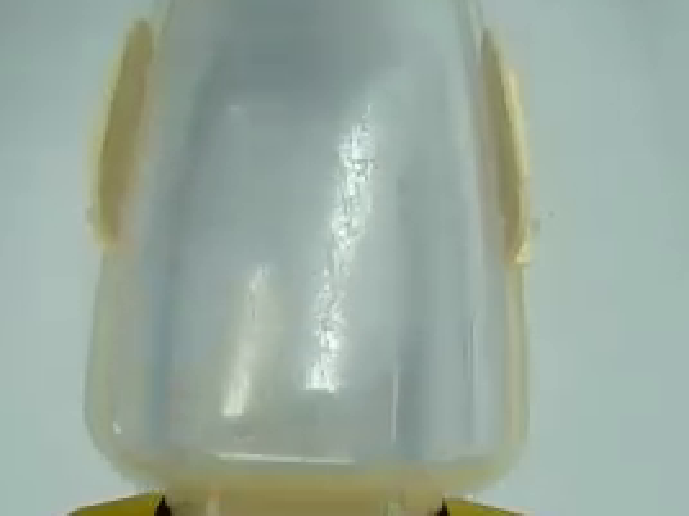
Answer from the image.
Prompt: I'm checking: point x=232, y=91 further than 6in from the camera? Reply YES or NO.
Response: YES

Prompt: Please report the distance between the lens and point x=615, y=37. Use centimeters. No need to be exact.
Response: 33cm

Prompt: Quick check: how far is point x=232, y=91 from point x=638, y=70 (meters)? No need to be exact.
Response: 0.29m

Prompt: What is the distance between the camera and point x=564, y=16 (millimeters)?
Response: 325mm

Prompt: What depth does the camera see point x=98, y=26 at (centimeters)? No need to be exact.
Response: 26cm

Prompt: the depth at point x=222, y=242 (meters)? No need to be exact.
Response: 0.19m

